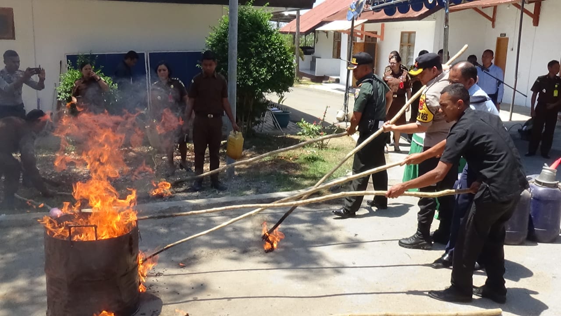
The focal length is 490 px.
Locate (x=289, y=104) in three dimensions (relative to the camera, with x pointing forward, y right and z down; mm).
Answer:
(17000, 294, -1839)

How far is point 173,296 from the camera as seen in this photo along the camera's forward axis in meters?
4.08

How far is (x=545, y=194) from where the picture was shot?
5.18m

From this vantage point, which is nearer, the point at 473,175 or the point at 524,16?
the point at 473,175

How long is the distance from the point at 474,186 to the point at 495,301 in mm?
995

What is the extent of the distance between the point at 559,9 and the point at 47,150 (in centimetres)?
1351

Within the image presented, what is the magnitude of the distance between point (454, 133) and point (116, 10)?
8.28 m

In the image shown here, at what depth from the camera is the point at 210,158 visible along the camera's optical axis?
6945 millimetres

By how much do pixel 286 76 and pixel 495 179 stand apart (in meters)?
6.26

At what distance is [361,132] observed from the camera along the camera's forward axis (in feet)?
19.6

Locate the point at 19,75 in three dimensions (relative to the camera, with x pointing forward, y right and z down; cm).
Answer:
(659, -347, -110)

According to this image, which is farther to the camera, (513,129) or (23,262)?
(513,129)

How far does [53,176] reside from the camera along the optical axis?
7.18 meters

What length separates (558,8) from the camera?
1379cm

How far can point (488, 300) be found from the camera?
13.5 feet

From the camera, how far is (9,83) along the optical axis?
6504mm

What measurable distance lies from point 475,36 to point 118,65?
1295 cm

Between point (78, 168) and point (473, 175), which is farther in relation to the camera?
point (78, 168)

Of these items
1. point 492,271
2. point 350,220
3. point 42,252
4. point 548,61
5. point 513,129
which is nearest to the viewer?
point 492,271

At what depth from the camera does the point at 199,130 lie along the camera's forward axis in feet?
22.1

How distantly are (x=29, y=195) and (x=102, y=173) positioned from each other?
0.96 metres

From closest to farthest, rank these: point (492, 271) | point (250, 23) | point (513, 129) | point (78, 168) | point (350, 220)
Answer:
point (492, 271) < point (350, 220) < point (78, 168) < point (250, 23) < point (513, 129)

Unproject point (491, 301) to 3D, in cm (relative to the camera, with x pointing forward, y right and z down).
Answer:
(408, 174, 119)
